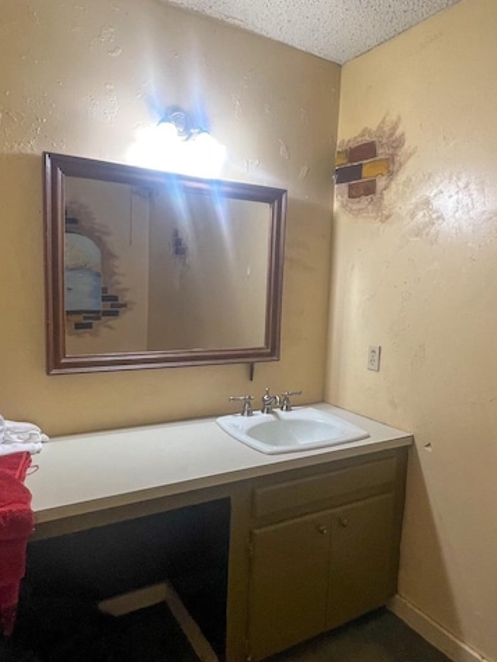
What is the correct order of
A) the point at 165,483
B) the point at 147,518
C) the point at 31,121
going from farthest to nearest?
the point at 147,518 → the point at 31,121 → the point at 165,483

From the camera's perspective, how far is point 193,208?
6.18 ft

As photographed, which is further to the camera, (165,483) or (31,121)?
(31,121)

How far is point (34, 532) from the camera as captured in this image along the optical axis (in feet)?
4.00

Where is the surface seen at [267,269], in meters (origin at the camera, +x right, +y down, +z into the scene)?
(0.09, -0.26, 2.05)

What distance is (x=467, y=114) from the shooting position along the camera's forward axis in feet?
5.28

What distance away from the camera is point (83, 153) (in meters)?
1.70

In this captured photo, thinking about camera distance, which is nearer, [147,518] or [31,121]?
[31,121]

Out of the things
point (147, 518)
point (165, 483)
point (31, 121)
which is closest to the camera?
point (165, 483)

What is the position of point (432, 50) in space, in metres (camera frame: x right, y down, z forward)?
(0.68, -1.02, 1.73)

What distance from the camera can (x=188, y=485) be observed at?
1.39m

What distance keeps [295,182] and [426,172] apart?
0.57m

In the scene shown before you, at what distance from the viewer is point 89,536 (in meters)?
1.87

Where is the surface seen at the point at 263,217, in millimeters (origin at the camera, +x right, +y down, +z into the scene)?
(69, -480, 2026)

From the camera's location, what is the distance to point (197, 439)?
68.9 inches

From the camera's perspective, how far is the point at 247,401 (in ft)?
6.58

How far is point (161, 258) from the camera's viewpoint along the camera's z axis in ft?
6.03

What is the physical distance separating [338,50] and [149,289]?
1297 mm

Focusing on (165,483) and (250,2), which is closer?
(165,483)

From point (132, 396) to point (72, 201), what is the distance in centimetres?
74

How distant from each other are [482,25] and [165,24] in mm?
1106

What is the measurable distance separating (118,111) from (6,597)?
153 cm

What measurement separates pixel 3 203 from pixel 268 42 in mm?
1229
